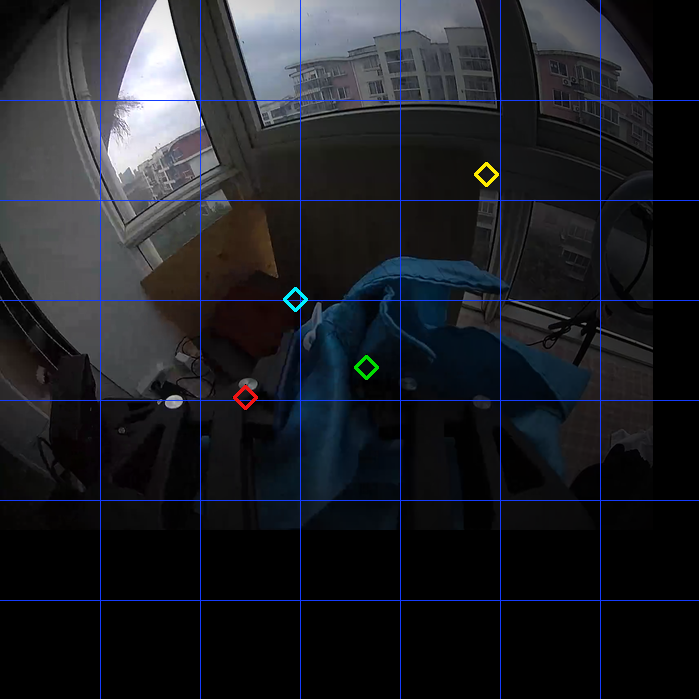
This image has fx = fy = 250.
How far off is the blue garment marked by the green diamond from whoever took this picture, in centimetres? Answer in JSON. {"value_cm": 8.9}
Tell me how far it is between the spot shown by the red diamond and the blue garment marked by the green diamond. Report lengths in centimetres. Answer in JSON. {"value_cm": 4.5}
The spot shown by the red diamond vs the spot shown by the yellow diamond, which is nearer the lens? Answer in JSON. {"value": "spot shown by the red diamond"}
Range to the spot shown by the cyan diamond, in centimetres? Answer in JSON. {"value_cm": 54.7}
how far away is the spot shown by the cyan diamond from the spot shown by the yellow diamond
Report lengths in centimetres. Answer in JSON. {"value_cm": 45.0}
